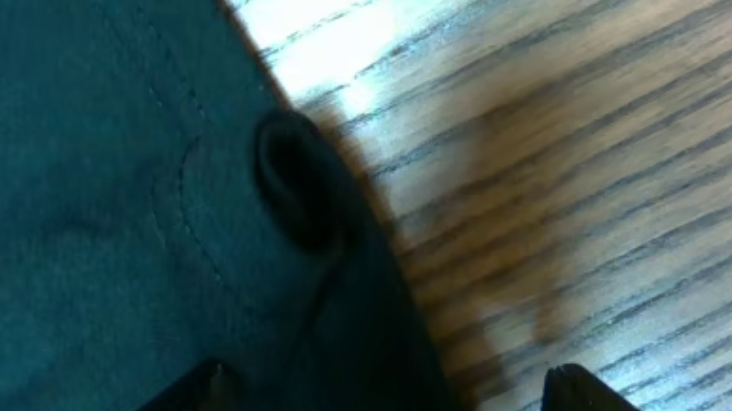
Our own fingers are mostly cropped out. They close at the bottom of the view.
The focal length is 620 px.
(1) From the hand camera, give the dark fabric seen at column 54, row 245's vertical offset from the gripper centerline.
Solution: Just 0.012 meters up.
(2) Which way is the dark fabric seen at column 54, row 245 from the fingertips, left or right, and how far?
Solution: 0.061 meters to the left.
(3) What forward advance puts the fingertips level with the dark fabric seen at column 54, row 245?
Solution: 0.024 meters.
